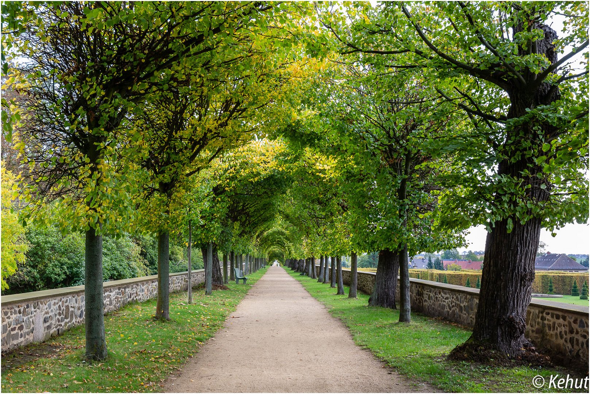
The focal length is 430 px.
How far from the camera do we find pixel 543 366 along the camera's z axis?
23.0 ft

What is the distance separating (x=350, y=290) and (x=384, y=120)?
39.2 feet

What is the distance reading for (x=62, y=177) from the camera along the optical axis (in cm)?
657

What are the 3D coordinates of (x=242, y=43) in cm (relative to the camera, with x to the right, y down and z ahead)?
(-89, -260, 739)

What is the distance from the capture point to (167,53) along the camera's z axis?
247 inches

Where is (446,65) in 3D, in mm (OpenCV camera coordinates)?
(2489, -2163, 7129)

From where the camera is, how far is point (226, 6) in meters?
5.62

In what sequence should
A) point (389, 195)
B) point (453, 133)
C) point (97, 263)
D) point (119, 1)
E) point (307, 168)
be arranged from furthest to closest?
point (307, 168), point (389, 195), point (453, 133), point (97, 263), point (119, 1)

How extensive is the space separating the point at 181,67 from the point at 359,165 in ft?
20.6

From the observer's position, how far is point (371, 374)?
7254mm

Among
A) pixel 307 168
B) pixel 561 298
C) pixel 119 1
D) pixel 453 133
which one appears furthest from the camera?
pixel 561 298

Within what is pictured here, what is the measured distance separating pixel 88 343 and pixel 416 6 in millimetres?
7990

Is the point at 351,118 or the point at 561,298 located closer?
the point at 351,118

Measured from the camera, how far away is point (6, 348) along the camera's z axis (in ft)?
24.8

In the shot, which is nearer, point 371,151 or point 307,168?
point 371,151

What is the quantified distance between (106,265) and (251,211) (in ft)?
32.1

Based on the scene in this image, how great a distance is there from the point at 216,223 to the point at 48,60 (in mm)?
11367

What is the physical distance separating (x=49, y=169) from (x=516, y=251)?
7763 millimetres

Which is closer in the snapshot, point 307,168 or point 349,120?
point 349,120

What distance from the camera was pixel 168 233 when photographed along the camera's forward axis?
12305 millimetres

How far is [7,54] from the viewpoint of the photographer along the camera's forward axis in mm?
5973

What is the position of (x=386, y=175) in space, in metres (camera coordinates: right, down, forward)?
(2.16, -0.51, 10.22)

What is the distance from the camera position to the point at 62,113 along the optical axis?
648cm
